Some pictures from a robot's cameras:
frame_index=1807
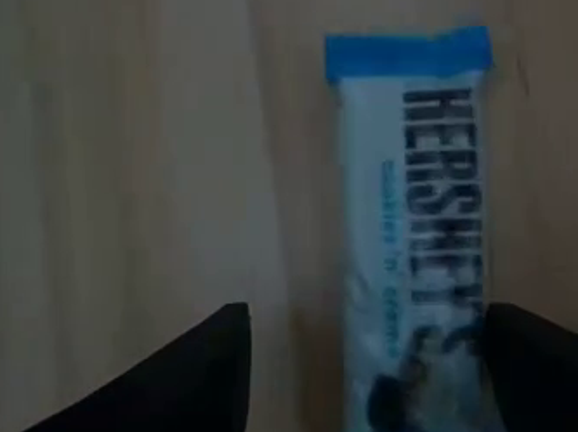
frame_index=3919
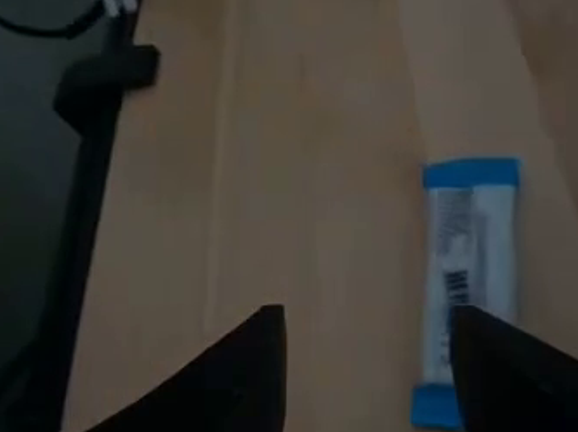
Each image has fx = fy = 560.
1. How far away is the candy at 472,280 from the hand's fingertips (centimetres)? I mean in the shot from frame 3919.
approx. 7.6 centimetres
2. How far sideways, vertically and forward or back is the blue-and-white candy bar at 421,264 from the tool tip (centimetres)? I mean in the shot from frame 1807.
0.9 centimetres to the right, 1.2 centimetres up and 0.2 centimetres forward
